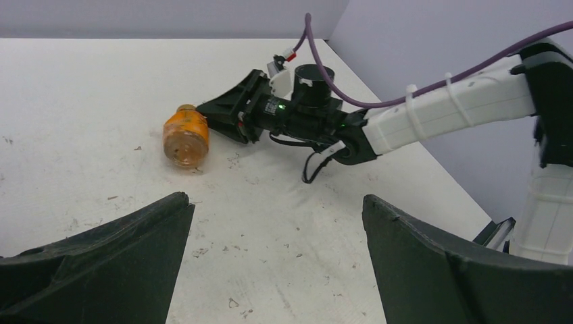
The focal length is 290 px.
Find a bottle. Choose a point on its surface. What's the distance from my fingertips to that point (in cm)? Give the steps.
Where the fingertips would meet: at (274, 198), depth ~ 14.9 cm
Bottle: at (186, 129), depth ~ 40.8 cm
Ahead = object depth - fingertip depth = 40.8 - 14.9 = 25.9 cm
Right of the fingertips ~ -13.3 cm
Down from the fingertips ~ -6.7 cm
Straight-line distance = sqrt(ahead**2 + right**2 + down**2) = sqrt(25.9**2 + (-13.3)**2 + (-6.7)**2) = 29.9 cm
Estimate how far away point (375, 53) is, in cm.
86.1
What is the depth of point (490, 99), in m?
0.303
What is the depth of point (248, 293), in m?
0.384
